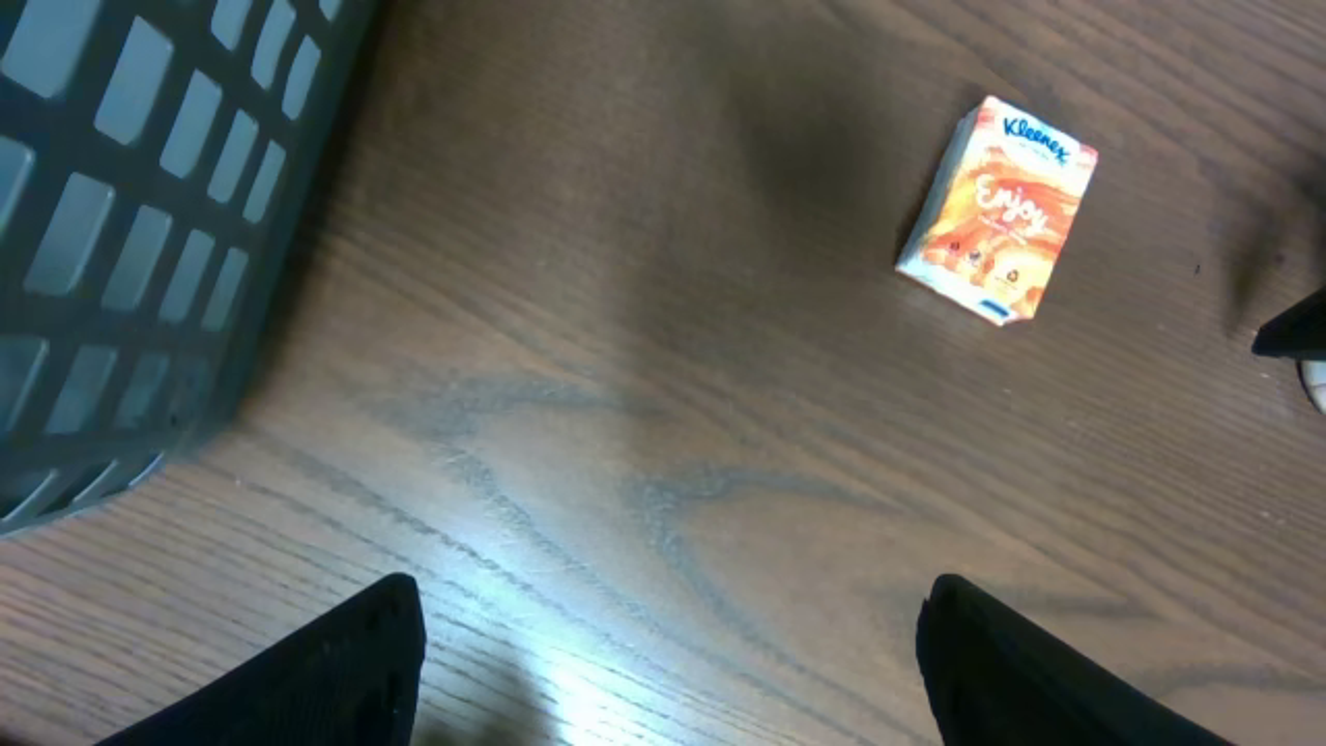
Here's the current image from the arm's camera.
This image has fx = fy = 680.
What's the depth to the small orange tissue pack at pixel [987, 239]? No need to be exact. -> Approximately 10 in.
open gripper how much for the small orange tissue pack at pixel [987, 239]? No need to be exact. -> That'd be about 2 in.
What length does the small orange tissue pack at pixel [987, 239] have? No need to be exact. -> It comes to about 3 in.
